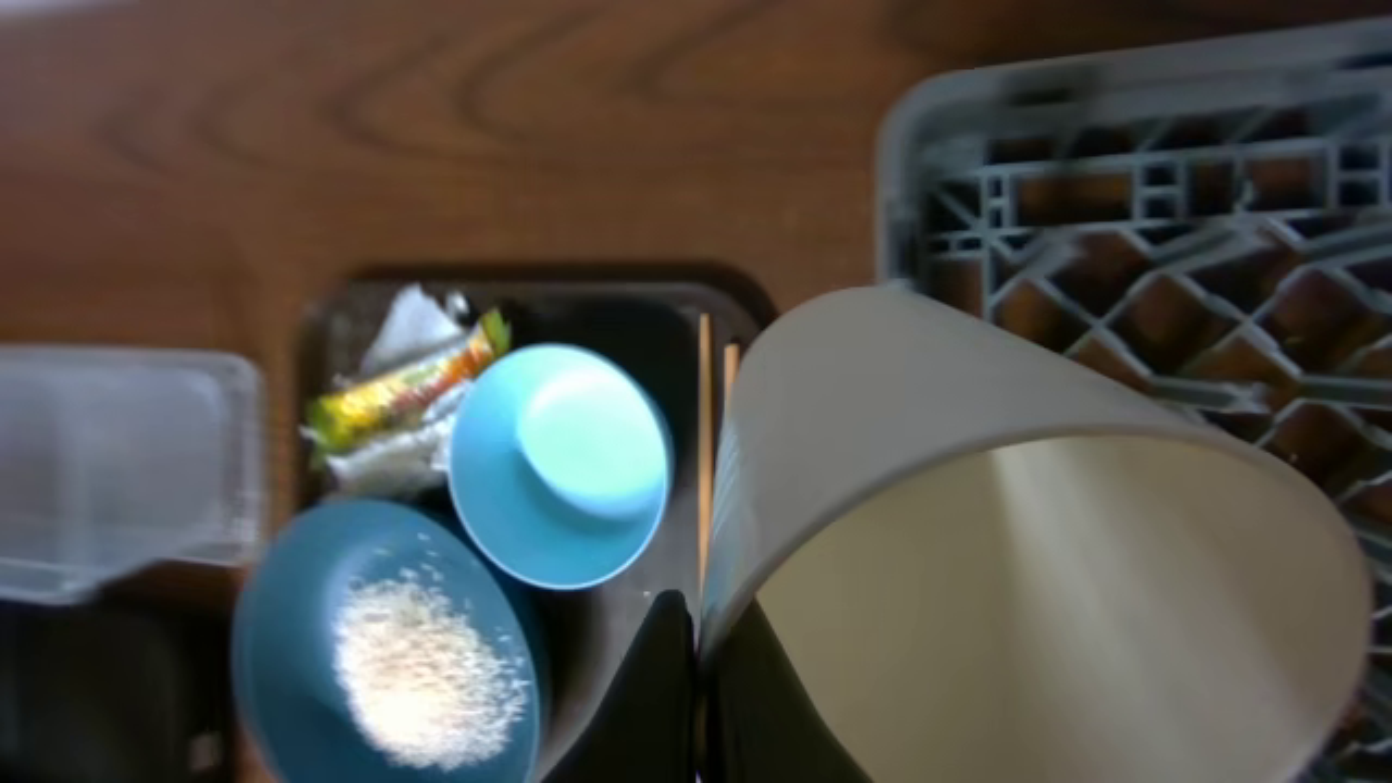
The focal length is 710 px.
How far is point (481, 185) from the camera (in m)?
0.410
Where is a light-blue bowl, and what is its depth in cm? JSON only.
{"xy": [562, 442], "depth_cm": 39.5}
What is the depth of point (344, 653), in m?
0.443
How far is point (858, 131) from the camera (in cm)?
34.6
